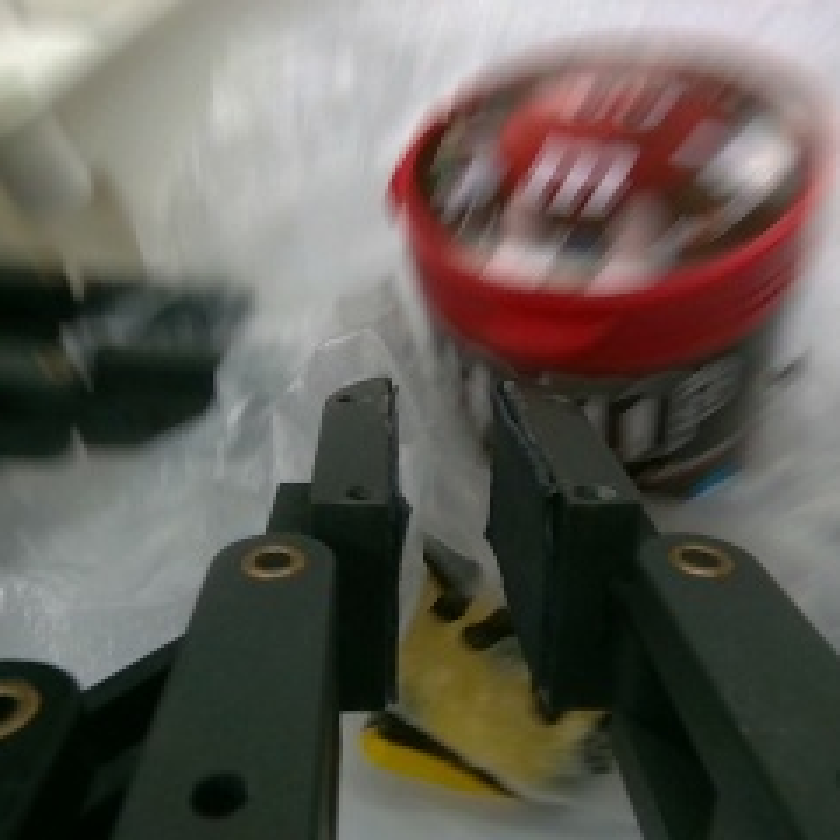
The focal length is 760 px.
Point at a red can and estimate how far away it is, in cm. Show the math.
Pixel: (610, 183)
Opposite edges: (398, 174), (785, 297)
Span in pixels = sqrt((785 - 398)**2 + (297 - 174)**2) = 406 px
Actual span ~ 6.4 cm
Depth = focal length * actual span / span in pixels = 760 * 6.4 / 406 = 12.0 cm
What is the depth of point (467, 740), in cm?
12.4
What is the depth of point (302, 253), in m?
0.223
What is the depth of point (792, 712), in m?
0.052
